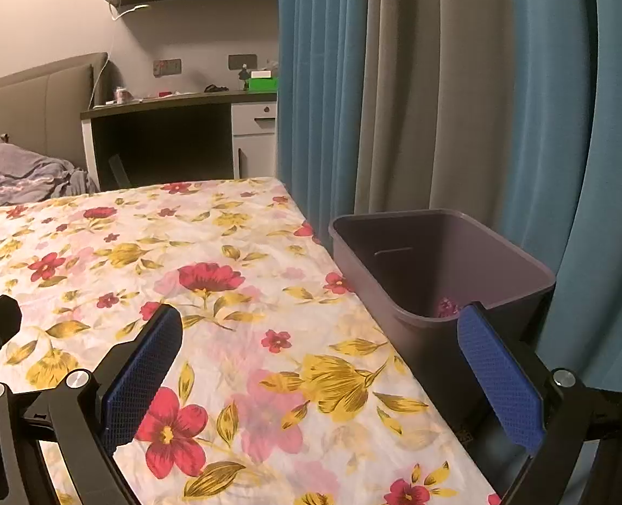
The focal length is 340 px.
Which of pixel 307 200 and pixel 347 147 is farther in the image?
pixel 307 200

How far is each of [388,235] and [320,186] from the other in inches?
19.65

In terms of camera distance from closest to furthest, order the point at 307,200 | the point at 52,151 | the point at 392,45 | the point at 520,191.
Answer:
the point at 520,191, the point at 392,45, the point at 307,200, the point at 52,151

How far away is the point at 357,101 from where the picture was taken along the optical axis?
617mm

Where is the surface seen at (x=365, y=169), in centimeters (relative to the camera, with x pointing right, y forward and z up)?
(10.8, 64.6, 16.3)

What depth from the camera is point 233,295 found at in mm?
371

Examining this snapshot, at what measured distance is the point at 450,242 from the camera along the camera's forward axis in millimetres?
509

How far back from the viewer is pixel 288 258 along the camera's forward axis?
1.469 feet

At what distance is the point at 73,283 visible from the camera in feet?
1.194

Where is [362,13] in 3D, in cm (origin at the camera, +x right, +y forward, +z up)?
(9.8, 52.6, 45.9)

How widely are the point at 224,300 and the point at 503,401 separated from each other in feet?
1.068

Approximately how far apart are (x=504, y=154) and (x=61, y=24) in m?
2.313

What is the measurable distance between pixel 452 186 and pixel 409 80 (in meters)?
0.193

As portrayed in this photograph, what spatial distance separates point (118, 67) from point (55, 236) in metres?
1.642

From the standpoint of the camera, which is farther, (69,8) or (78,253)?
(69,8)

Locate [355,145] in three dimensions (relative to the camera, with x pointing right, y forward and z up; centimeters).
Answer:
(9.1, 66.3, 22.0)

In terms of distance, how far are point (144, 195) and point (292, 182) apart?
0.736 metres

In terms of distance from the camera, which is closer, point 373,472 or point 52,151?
point 373,472

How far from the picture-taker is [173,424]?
8.65 inches

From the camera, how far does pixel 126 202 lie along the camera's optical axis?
24.21 inches

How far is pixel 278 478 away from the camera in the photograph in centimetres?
19.0

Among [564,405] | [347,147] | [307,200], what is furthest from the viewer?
[307,200]

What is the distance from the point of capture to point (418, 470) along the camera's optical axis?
0.191 metres
